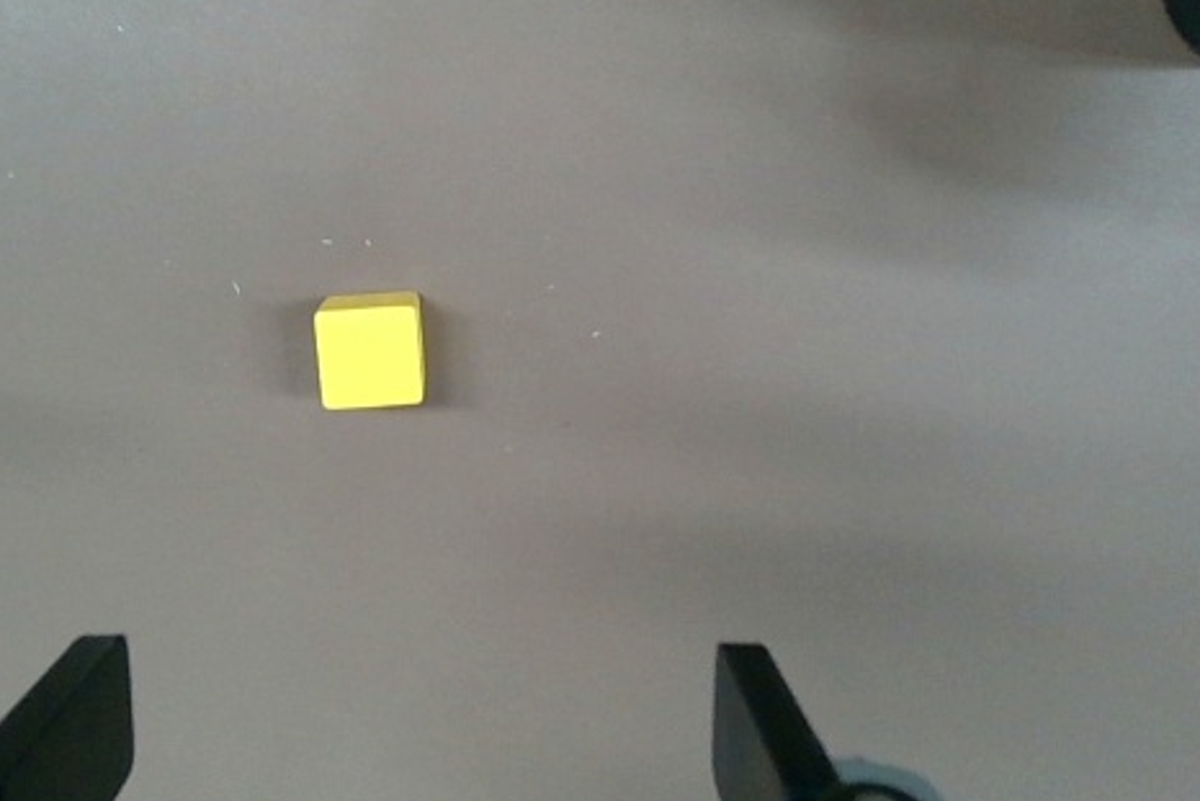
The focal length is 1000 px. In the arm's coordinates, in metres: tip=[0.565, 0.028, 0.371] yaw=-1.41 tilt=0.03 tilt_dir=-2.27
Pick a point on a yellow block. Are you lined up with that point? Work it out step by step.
Yellow block: at (369, 338)
Spot straight below the gripper: (459, 323)
Offset right in the picture ≈ -0.043 m
Offset up in the picture ≈ 0.001 m
Picture right, in the arm's axes = (cos(yaw), sin(yaw)) = (cos(-1.41), sin(-1.41)) = (0.160, -0.987)
Picture up, in the arm's axes = (-sin(yaw), cos(yaw)) = (0.987, 0.160)
Move = offset right × picture right + offset up × picture up = -0.043 × (0.160, -0.987) + 0.001 × (0.987, 0.160) = (-0.006, 0.043) m
Goal = tip + move = (0.565, 0.028) + (-0.006, 0.043) = (0.559, 0.071) m
Length of the move = √((-0.006)² + 0.043²) = 0.043 m
Lined up (within 0.02 m)? 0.043 ≥ 0.02, so no
